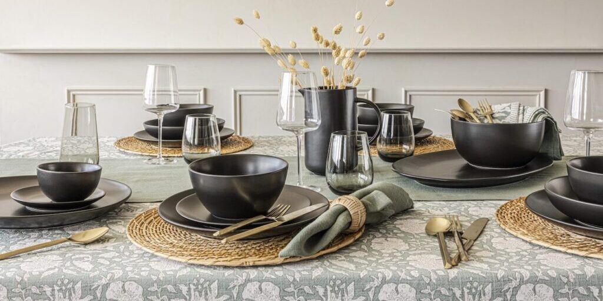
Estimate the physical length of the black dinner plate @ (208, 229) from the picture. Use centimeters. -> 27 cm
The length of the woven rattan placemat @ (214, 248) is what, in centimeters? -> 35 cm
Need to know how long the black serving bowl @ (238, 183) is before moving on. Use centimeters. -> 15 cm
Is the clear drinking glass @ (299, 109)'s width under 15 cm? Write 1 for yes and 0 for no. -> 1
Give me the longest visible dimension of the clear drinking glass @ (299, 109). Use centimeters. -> 23 cm
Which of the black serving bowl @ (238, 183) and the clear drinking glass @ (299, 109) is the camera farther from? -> the clear drinking glass
